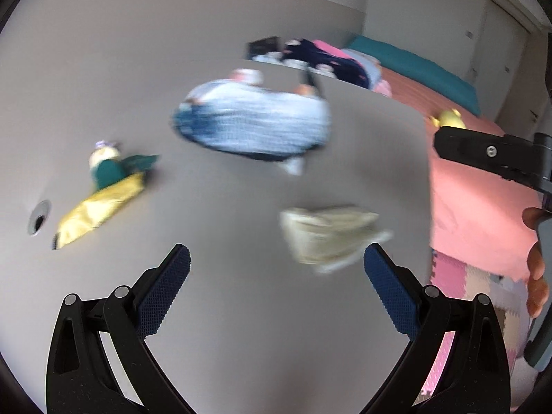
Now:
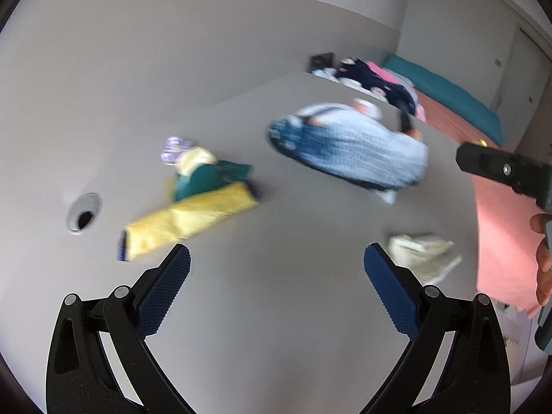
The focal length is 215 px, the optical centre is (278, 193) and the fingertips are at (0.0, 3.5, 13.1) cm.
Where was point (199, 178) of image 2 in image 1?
[103, 172]
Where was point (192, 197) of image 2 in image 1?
[100, 190]
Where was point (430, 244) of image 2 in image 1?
[337, 217]
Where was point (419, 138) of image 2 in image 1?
[309, 93]
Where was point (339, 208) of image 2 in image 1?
[230, 185]
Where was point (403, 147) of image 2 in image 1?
[285, 107]
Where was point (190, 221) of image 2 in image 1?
[96, 211]
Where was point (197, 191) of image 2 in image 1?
[105, 185]
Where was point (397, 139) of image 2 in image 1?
[278, 99]
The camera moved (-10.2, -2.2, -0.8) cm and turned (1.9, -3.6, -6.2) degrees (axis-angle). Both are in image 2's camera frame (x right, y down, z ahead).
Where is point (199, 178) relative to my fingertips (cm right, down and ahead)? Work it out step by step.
Match in image 1: (103, 172)
Lens distortion: too large to triangulate
Depth by eye ≈ 19.5 cm
Right of the camera ≈ -7.5 cm
Down from the camera ≈ -1.4 cm
Offset = (right, down, depth) − fingertips = (-7.5, -1.4, 19.5) − (0.0, 3.5, 13.1) = (-7.5, -4.9, 6.4) cm
Between the fingers? no
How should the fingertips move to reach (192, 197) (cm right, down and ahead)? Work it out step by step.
Match in image 1: (100, 190)
Lens distortion: too large to triangulate
Depth by eye ≈ 19.4 cm
Right of the camera ≈ -8.2 cm
Down from the camera ≈ 0.5 cm
Offset = (right, down, depth) − fingertips = (-8.2, 0.5, 19.4) − (0.0, 3.5, 13.1) = (-8.2, -3.0, 6.3) cm
Between the fingers? no
